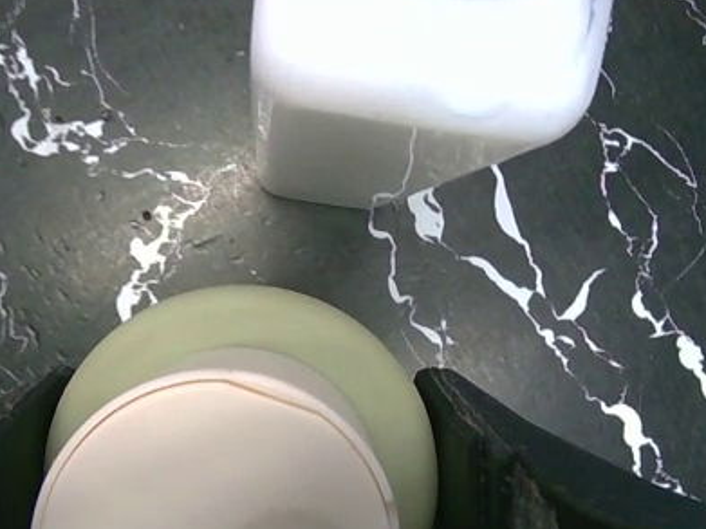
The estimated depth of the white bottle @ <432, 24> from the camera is 89 mm.
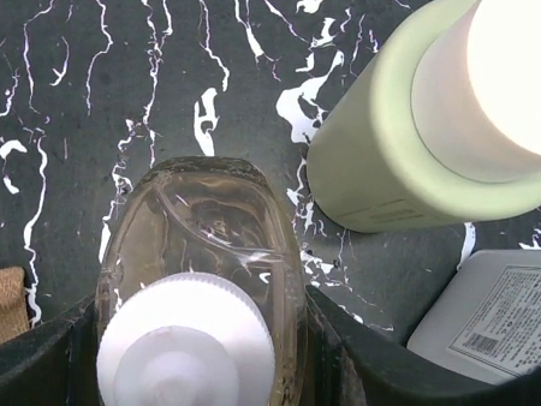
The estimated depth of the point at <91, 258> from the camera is 248 mm.
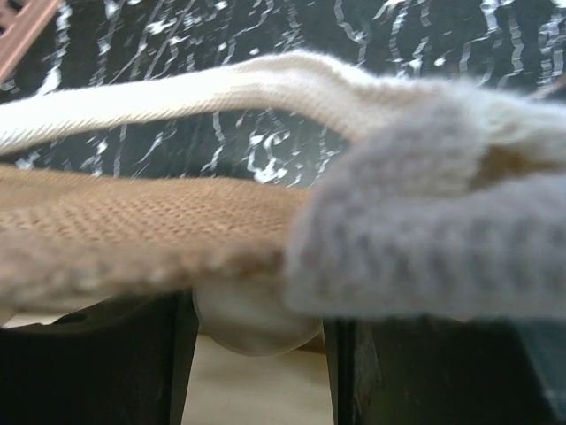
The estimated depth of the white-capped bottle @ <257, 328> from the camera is 124 mm.
